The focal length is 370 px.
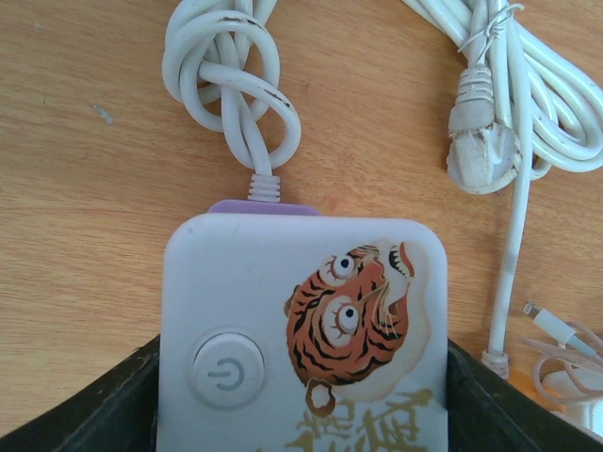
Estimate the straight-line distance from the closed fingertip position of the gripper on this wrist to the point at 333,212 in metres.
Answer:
0.096

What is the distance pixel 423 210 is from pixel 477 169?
0.035m

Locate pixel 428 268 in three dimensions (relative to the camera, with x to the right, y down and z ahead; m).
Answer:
(0.025, 0.009, 0.072)

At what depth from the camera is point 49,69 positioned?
0.153 metres

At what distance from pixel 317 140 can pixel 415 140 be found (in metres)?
0.053

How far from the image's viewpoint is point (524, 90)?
0.170 m

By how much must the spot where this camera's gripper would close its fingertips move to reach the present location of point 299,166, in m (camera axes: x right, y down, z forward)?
(0.000, -0.061, 0.082)

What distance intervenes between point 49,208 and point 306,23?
143 mm

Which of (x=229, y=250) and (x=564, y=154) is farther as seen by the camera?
(x=564, y=154)

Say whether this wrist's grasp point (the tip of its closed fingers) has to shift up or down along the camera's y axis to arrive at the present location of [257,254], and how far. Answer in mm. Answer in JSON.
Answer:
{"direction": "up", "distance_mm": 28}

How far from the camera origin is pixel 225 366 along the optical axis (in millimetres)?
67

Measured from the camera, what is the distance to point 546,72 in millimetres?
188

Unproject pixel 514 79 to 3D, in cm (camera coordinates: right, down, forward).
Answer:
(10.2, -6.8, 17.1)

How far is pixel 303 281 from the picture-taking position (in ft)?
0.228

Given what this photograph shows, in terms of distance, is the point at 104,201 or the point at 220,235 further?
the point at 104,201

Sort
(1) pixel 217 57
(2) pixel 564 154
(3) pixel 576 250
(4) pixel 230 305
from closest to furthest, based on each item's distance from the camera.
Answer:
(4) pixel 230 305, (1) pixel 217 57, (2) pixel 564 154, (3) pixel 576 250

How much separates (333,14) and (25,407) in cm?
22.5

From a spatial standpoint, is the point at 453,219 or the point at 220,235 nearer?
the point at 220,235

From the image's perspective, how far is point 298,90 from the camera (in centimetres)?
17.6

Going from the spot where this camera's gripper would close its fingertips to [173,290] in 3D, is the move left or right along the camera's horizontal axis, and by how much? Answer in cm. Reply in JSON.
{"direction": "left", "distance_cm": 2.4}

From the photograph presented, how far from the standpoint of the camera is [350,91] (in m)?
0.181

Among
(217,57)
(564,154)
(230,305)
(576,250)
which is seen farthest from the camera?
(576,250)

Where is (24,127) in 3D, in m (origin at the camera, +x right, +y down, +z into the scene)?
(-0.114, -0.040, 0.152)

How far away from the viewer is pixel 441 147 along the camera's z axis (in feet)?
0.633

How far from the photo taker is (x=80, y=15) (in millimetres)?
155

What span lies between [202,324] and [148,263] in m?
0.108

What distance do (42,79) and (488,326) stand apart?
24.8 centimetres
